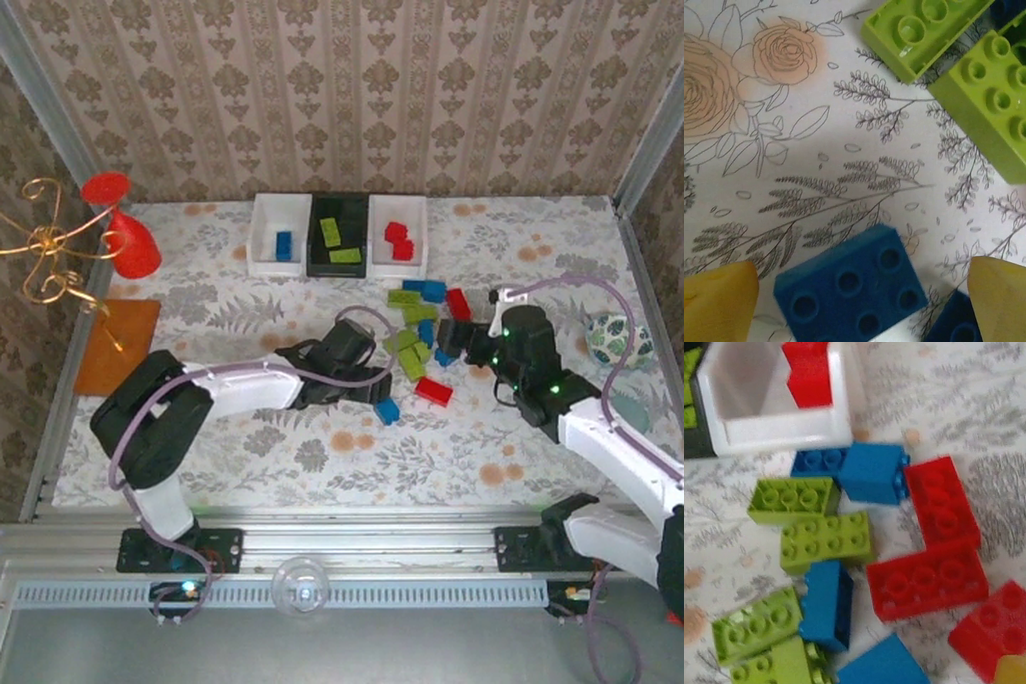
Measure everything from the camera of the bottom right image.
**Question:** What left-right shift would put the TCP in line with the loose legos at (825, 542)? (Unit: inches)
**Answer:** right: 0.4 inches

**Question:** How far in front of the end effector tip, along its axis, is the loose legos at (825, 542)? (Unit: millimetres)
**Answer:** around 171 millimetres

